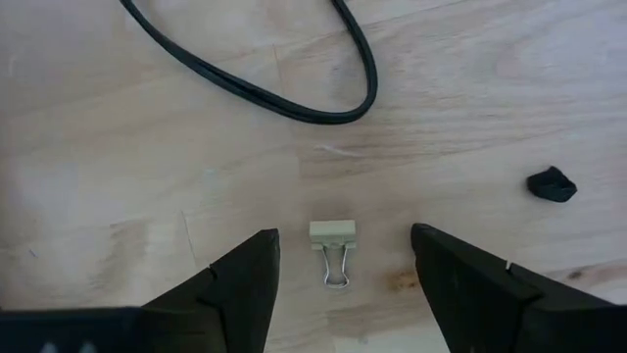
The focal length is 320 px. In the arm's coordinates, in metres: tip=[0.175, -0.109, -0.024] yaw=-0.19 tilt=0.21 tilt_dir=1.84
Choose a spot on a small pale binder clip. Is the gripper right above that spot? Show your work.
Small pale binder clip: at (333, 249)
Where the gripper would land: (345, 233)
Offset right in the image ≈ -0.005 m
Offset up in the image ≈ -0.006 m
Image right, in the arm's axes = (cos(yaw), sin(yaw)) = (cos(-0.19), sin(-0.19)) = (0.982, -0.189)
Image up, in the arm's axes = (-sin(yaw), cos(yaw)) = (0.189, 0.982)
Move = offset right × image right + offset up × image up = -0.005 × (0.982, -0.189) + (-0.006) × (0.189, 0.982) = (-0.006, -0.005) m
Goal = tip + move = (0.175, -0.109) + (-0.006, -0.005) = (0.169, -0.114) m
Length of the move = √((-0.006)² + (-0.005)²) = 0.008 m
Lined up (within 0.02 m)? 0.008 < 0.02, so yes
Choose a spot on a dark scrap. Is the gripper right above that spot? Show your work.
Dark scrap: at (552, 183)
Where the gripper would land: (345, 233)
Offset right in the image ≈ 0.066 m
Offset up in the image ≈ 0.019 m
Image right, in the arm's axes = (cos(yaw), sin(yaw)) = (cos(-0.19), sin(-0.19)) = (0.982, -0.189)
Image up, in the arm's axes = (-sin(yaw), cos(yaw)) = (0.189, 0.982)
Move = offset right × image right + offset up × image up = 0.066 × (0.982, -0.189) + 0.019 × (0.189, 0.982) = (0.068, 0.006) m
Goal = tip + move = (0.175, -0.109) + (0.068, 0.006) = (0.243, -0.103) m
Length of the move = √(0.068² + 0.006²) = 0.068 m
Lined up (within 0.02 m)? 0.068 ≥ 0.02, so no
